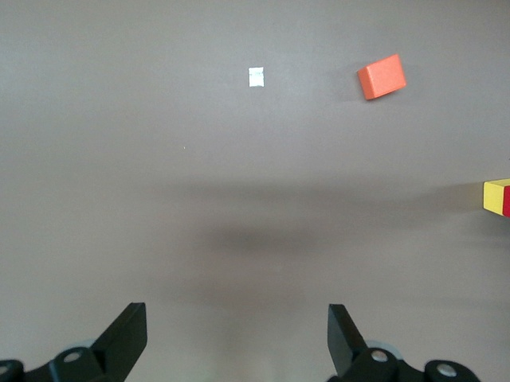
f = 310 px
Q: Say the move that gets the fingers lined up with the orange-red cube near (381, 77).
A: right 19.7 cm, then up 21.2 cm
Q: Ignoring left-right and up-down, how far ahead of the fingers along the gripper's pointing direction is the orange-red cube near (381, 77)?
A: 32.0 cm
